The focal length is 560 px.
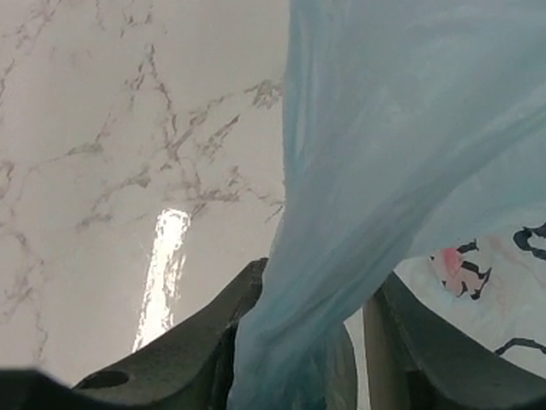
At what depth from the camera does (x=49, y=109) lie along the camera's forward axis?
0.900 ft

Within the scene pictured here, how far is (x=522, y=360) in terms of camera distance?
257mm

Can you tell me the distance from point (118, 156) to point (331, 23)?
0.123 meters

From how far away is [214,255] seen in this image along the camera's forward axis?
271mm

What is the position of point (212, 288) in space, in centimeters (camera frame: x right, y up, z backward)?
(-2.8, -4.0, -27.0)

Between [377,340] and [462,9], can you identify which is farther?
[462,9]

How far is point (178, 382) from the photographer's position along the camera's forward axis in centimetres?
7.6

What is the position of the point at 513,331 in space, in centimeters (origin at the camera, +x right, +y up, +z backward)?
(11.5, -6.1, -26.0)

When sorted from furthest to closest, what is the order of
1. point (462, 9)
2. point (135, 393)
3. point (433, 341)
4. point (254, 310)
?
point (462, 9) → point (254, 310) → point (433, 341) → point (135, 393)

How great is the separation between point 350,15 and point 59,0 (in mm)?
141

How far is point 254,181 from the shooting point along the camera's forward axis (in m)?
0.272

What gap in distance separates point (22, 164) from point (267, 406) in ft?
0.641

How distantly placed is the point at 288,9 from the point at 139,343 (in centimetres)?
17.8

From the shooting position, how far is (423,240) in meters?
0.272

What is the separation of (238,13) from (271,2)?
17 millimetres

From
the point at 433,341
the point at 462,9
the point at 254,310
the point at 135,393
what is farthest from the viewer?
the point at 462,9

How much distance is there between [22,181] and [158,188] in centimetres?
6.3

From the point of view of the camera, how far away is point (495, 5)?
0.262m

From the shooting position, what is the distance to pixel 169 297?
27.0 cm

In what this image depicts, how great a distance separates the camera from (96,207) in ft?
0.892

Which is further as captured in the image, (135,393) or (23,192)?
(23,192)

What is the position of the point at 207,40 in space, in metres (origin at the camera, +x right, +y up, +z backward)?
(-0.032, 0.080, -0.276)
